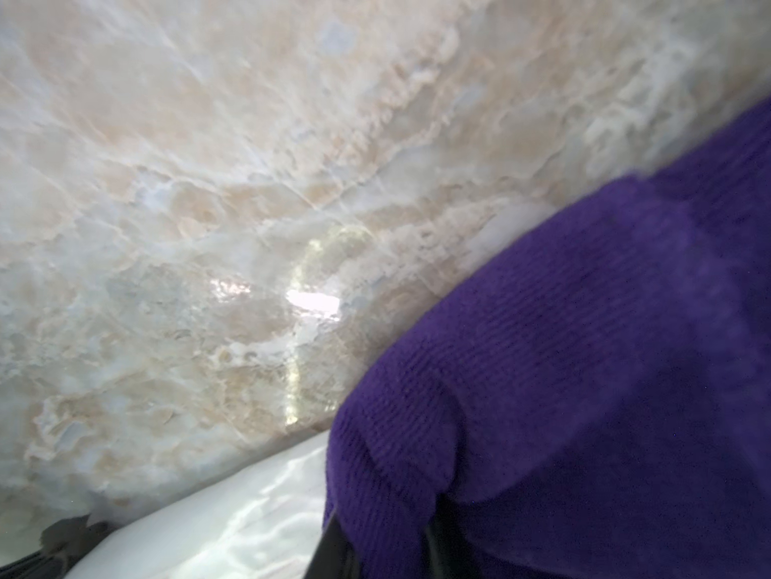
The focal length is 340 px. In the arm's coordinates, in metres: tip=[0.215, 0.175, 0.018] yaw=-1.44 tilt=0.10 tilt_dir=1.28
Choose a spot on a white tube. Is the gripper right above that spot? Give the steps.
White tube: pixel (228, 546)
Where the gripper would land: (407, 462)
Offset right in the image ≈ -0.054 m
Offset up in the image ≈ -0.022 m
Image right, in the arm's axes = (cos(yaw), sin(yaw)) = (cos(-1.44), sin(-1.44)) = (0.130, -0.991)
Image up, in the arm's axes = (-sin(yaw), cos(yaw)) = (0.991, 0.130)
Move = offset right × image right + offset up × image up = -0.054 × (0.130, -0.991) + (-0.022) × (0.991, 0.130) = (-0.029, 0.051) m
Target = tip + move = (0.215, 0.175) + (-0.029, 0.051) = (0.186, 0.226) m
Length of the move = √((-0.029)² + 0.051²) = 0.059 m
Lined up (within 0.02 m)? 0.059 ≥ 0.02, so no
